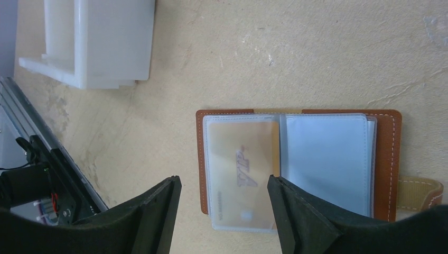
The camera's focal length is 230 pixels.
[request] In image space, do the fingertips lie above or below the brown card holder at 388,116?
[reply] Below
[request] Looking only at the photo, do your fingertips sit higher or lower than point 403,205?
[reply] Higher
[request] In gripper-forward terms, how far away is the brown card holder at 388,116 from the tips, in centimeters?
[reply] 1.5 cm
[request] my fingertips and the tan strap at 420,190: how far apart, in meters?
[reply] 0.121 m
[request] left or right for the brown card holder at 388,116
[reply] Right
